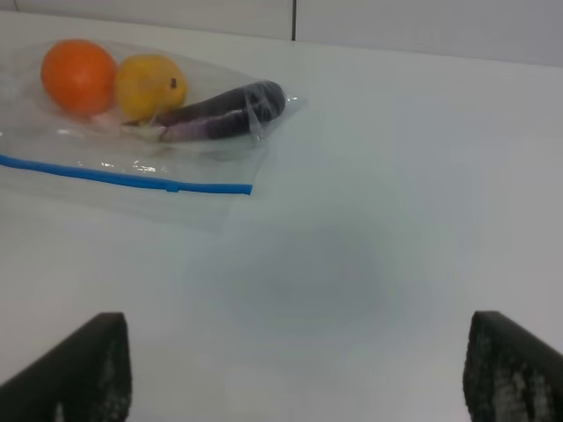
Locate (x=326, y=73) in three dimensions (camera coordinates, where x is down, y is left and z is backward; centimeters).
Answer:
(-17.7, -5.9, -66.8)

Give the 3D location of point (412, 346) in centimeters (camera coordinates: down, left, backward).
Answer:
(10.3, -10.3, -41.5)

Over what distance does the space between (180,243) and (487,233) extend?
284 mm

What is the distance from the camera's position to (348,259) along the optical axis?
1.559 ft

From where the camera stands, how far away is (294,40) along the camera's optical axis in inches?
27.49

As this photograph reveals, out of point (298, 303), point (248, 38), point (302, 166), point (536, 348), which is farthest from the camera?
point (248, 38)

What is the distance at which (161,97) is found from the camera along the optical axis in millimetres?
554

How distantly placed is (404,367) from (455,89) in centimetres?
37.5

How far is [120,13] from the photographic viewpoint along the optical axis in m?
0.712

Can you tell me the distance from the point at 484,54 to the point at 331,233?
32.6cm

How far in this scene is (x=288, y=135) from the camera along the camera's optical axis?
1.939ft

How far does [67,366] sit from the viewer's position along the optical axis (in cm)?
9.3

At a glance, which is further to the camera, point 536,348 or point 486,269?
point 486,269

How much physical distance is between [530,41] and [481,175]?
0.201 m

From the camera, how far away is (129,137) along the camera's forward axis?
57.2cm

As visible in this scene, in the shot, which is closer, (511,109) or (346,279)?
(346,279)

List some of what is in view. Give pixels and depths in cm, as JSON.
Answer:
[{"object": "bag", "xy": [133, 149], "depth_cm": 56.3}]

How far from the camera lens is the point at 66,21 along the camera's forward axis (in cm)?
73.5
